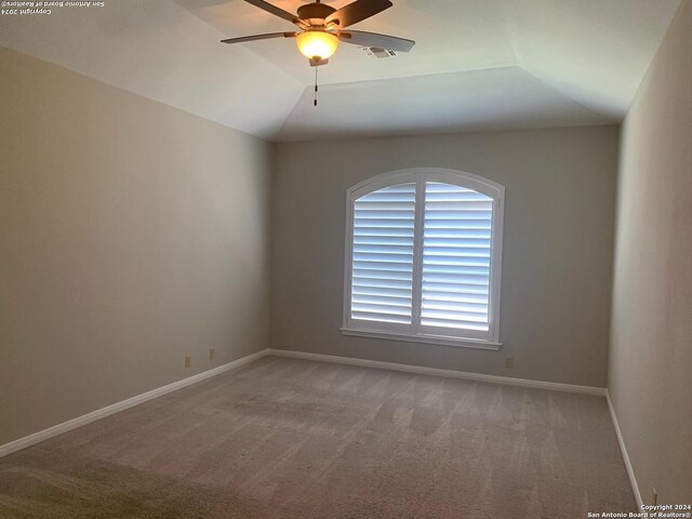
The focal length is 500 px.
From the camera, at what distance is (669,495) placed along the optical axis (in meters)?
2.14

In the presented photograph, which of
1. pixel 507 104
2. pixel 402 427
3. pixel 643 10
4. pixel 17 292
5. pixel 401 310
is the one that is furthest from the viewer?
pixel 401 310

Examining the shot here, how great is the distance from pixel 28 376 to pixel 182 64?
260 cm

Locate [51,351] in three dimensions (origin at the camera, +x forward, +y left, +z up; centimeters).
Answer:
(357, 211, -66)

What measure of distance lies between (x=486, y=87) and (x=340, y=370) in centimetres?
331

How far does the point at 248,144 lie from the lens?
226 inches

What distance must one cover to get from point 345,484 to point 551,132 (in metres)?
3.93

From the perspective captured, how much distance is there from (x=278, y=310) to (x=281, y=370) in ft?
3.09

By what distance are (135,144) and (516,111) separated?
352cm

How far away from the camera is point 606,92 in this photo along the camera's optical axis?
3.95 meters

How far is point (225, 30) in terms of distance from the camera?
3744 millimetres

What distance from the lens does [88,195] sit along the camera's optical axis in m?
3.82

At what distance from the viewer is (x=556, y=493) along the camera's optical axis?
299cm

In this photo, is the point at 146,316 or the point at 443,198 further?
the point at 443,198

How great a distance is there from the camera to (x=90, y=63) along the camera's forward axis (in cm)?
362

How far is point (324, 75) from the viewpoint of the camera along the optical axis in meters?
4.65

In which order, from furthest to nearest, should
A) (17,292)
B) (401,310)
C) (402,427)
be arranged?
(401,310) > (402,427) > (17,292)

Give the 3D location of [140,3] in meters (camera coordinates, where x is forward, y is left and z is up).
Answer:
(3.22, 1.33, 1.65)

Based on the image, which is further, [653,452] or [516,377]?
[516,377]

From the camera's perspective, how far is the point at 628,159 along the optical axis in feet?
13.2

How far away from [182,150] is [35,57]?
153 centimetres

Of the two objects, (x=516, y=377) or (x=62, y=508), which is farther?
(x=516, y=377)

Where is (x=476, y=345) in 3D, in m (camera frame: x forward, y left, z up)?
(5.32, -1.39, -0.92)
